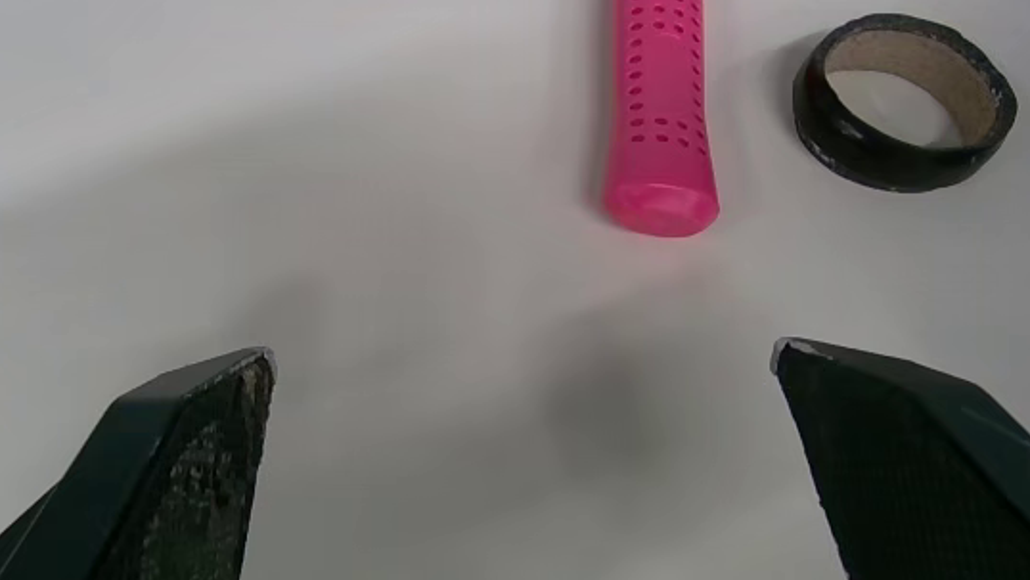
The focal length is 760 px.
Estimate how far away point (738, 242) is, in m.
0.142
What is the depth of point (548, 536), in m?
0.119
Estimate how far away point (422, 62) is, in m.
0.156
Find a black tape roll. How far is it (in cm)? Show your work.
Location: (918, 50)
Edge pixels: (820, 45), (981, 166)
Apparent size = √((981 − 820)² + (166 − 45)²) = 201 px
True size ≈ 3.9 cm
Distance from the camera = focal length × true size ÷ apparent size = 760 × 3.9 ÷ 201 = 14.7 cm
